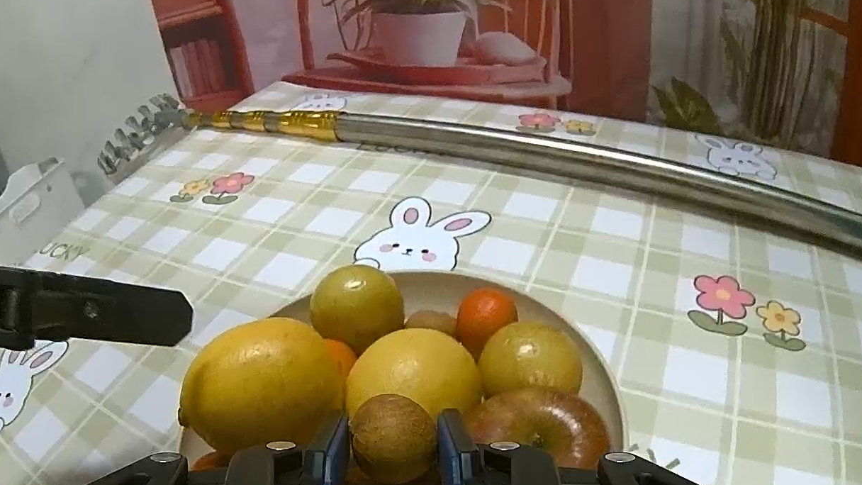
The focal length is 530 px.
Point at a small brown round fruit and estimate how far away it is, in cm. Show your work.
Position in the image: (391, 428)
Edge pixels: (389, 394), (397, 483)
Size in pixels = sqrt((397 - 389)**2 + (483 - 394)**2) = 89 px
Actual size ~ 2.4 cm
Distance from the camera = focal length * actual size / size in pixels = 530 * 2.4 / 89 = 14.3 cm
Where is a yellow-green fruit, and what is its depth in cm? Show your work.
Position in the image: (419, 364)
Edge pixels: (351, 369), (480, 376)
Size in pixels = sqrt((480 - 351)**2 + (376 - 369)**2) = 129 px
Actual size ~ 5.1 cm
Distance from the camera = focal length * actual size / size in pixels = 530 * 5.1 / 129 = 21.0 cm
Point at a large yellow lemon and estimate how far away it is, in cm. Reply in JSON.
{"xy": [266, 380], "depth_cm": 18.2}
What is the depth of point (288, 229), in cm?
39.8
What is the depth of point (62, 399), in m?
0.290
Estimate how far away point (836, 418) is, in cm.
20.1
